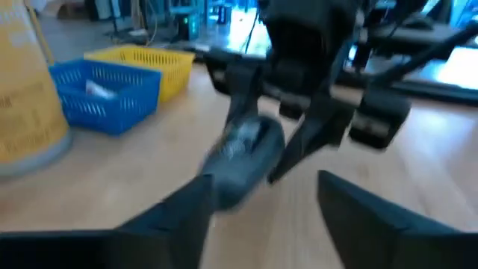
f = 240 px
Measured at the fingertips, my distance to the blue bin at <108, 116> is 25 centimetres.
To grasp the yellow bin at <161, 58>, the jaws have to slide left.
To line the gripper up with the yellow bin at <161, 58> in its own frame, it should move 17 centimetres left and 4 centimetres up.
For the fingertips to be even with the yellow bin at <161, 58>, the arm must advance 40 centimetres.
